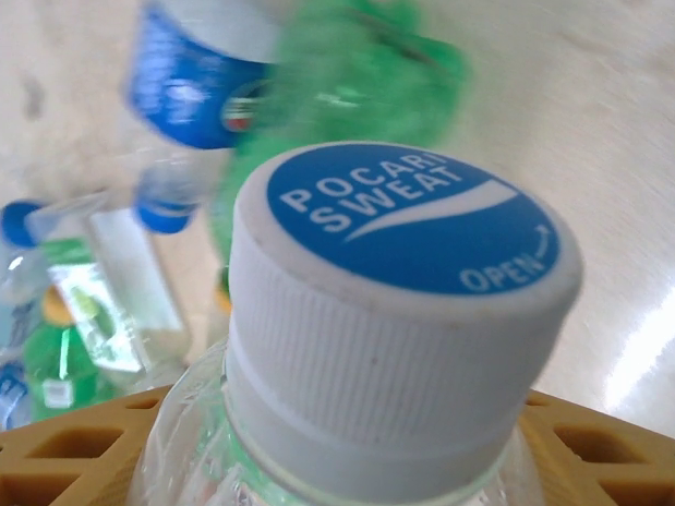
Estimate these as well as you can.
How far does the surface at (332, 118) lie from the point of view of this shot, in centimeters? 13.1 centimeters
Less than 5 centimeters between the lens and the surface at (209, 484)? no
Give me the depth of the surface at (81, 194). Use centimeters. 29.6 centimeters
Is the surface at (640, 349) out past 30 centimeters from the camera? no
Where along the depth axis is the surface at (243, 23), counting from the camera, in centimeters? 14.7 centimeters
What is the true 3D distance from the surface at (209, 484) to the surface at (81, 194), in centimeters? 29.2 centimeters
